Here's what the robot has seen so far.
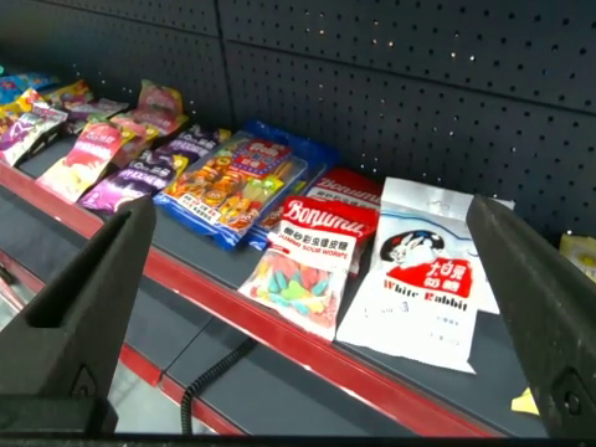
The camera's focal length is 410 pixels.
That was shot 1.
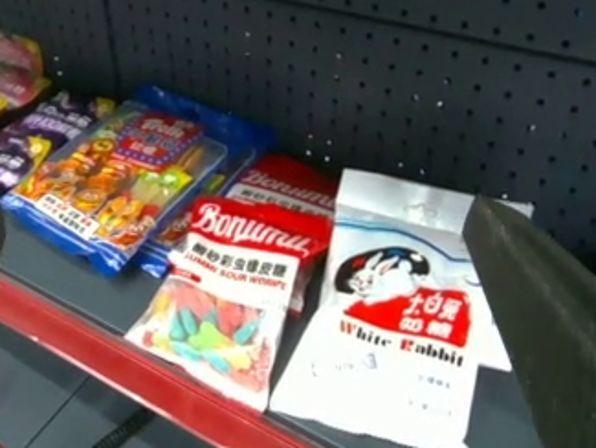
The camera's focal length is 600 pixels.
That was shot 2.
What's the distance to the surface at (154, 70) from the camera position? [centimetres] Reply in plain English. 68.8 centimeters from the camera.
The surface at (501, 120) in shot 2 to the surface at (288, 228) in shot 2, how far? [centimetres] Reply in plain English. It's about 20.8 centimeters.
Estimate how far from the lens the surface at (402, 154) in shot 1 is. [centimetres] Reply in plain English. 60.5 centimeters, roughly.
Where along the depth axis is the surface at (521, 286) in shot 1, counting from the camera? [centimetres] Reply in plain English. The depth is 10.6 centimeters.
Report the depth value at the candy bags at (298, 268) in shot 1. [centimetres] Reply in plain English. 47.6 centimeters or so.
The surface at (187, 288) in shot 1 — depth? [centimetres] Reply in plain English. About 52.1 centimeters from the camera.
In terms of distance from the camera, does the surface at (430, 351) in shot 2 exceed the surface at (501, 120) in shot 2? No
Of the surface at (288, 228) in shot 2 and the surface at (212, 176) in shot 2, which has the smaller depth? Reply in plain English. That's the surface at (288, 228) in shot 2.
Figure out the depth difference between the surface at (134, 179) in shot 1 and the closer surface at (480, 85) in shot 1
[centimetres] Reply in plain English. I'd say 13.9 centimeters.
